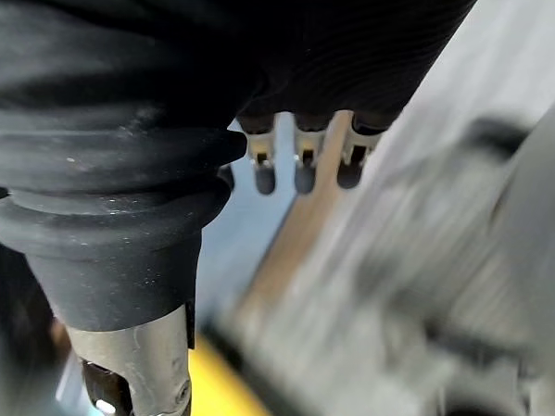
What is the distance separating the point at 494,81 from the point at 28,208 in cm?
65.6

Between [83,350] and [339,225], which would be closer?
[83,350]

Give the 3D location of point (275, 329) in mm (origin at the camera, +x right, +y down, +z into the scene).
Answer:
(-6, 359, 810)

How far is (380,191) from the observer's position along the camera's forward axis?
619 millimetres

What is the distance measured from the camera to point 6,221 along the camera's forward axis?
53mm

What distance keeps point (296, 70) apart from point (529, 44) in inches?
24.28

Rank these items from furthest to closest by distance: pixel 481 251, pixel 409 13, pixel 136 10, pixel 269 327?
1. pixel 269 327
2. pixel 481 251
3. pixel 409 13
4. pixel 136 10

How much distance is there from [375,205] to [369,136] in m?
0.502

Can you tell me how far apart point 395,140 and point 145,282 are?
617mm

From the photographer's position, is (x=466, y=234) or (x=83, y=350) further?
(x=466, y=234)

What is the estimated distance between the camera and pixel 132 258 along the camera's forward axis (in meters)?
0.060

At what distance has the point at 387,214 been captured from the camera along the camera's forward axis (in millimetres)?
615

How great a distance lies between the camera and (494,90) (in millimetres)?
507

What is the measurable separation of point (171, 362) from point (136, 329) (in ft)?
0.059

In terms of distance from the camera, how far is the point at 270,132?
0.401 ft

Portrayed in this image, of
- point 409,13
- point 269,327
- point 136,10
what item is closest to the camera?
point 136,10

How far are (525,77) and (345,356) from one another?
0.674 metres

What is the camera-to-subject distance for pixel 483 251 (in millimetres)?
533

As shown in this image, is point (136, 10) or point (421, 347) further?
point (421, 347)

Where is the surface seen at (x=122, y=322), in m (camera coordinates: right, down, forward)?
(-0.038, 0.028, 0.065)

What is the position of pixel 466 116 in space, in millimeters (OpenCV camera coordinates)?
(342, -165, 531)

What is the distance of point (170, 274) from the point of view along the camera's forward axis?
0.227 feet

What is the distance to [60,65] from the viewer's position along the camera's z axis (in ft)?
0.126
